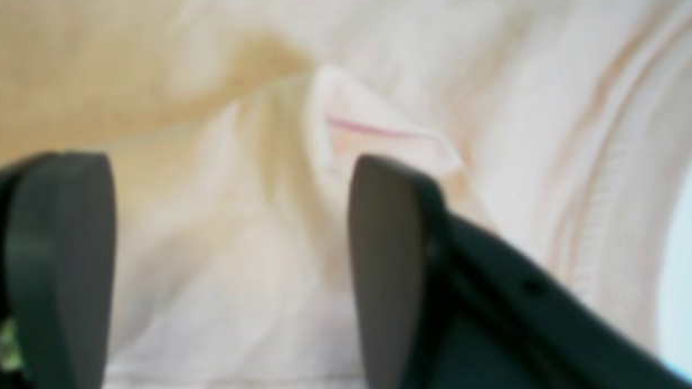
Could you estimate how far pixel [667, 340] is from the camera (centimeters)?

From where the picture was taken, pixel [667, 340] is about 20.6 cm away.

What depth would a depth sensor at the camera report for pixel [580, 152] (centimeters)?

Pixel [580, 152] has a depth from the camera of 21.6 cm.

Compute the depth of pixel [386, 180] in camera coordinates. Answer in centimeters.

The photo places pixel [386, 180] at a depth of 10.4 cm.

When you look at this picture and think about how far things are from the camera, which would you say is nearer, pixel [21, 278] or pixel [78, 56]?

The nearer to the camera, of pixel [21, 278] and pixel [78, 56], is pixel [21, 278].

